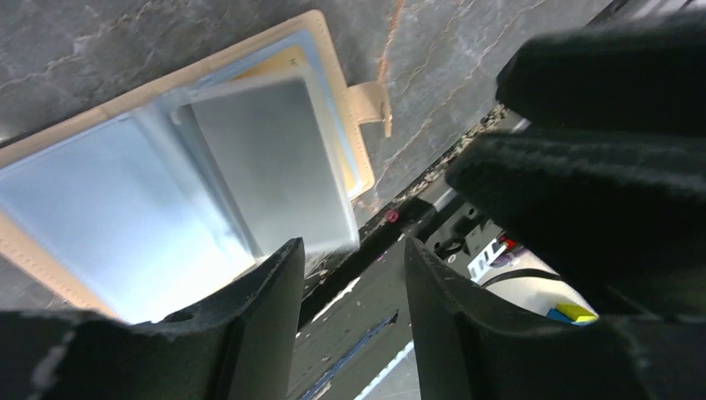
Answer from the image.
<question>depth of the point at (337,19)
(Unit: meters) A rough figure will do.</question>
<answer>approximately 0.17 m</answer>
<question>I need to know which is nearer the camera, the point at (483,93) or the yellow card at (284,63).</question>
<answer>the yellow card at (284,63)</answer>
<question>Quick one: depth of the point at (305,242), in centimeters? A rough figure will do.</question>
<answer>approximately 19 cm</answer>
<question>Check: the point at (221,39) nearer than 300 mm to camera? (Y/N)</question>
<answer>Y</answer>
